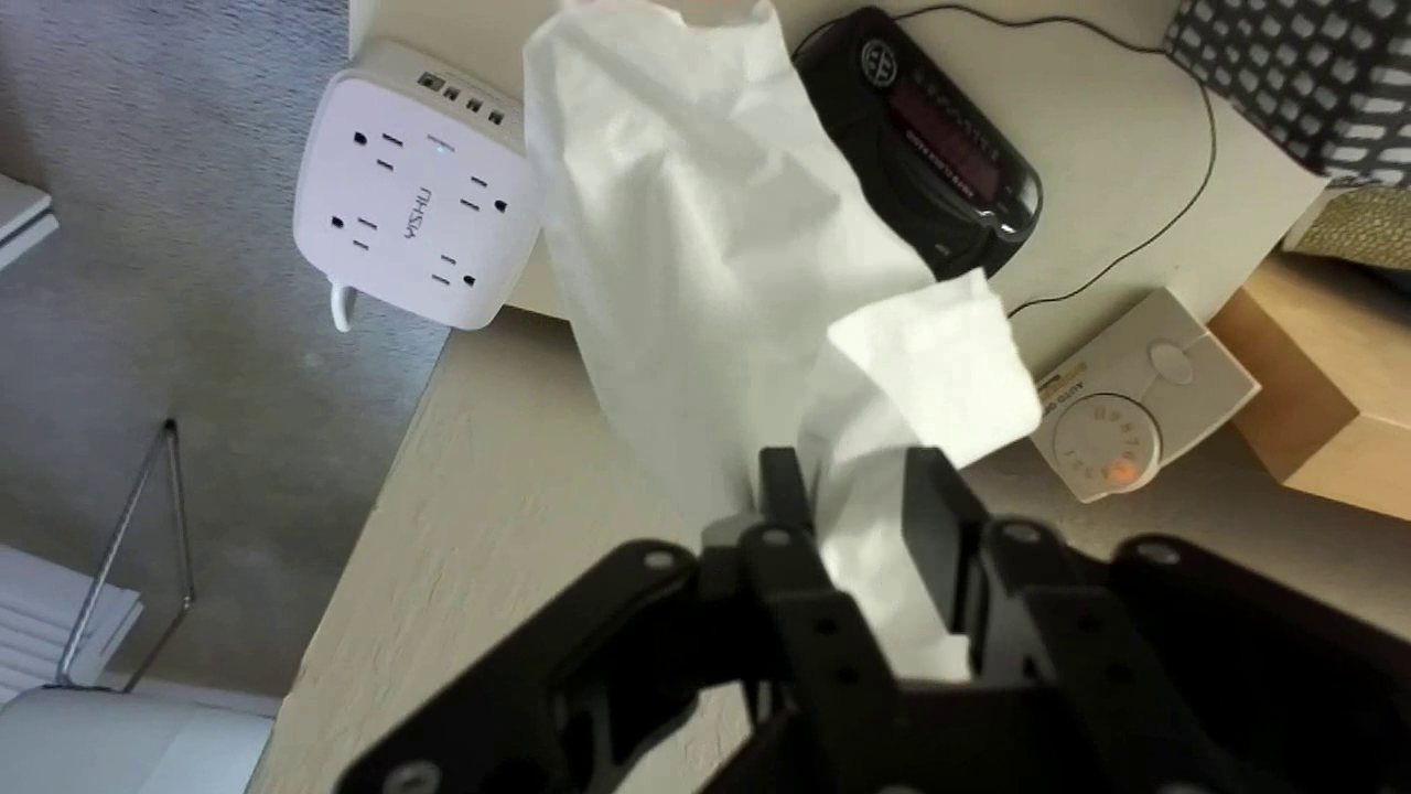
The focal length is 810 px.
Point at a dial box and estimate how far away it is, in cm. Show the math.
Position in the image: (1113, 430)
Edges: (1090, 343), (1179, 457)
Apparent size = sqrt((1179 - 1090)**2 + (457 - 343)**2) = 145 px
True size ~ 7.3 cm
Depth = focal length * true size / apparent size = 810 * 7.3 / 145 = 40.8 cm
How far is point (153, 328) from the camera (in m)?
1.28
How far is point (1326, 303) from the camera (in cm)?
46.2
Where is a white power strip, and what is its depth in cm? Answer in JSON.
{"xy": [413, 182], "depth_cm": 33.7}
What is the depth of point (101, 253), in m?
1.20
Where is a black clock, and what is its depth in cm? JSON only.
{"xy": [937, 165], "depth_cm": 34.5}
